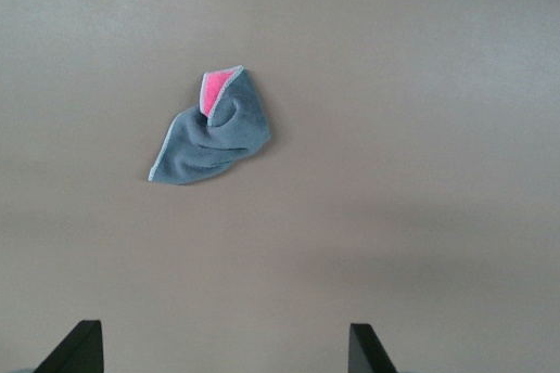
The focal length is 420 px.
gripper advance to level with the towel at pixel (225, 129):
41.3 cm
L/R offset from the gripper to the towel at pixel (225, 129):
2.9 cm to the left
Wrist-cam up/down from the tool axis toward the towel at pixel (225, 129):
up
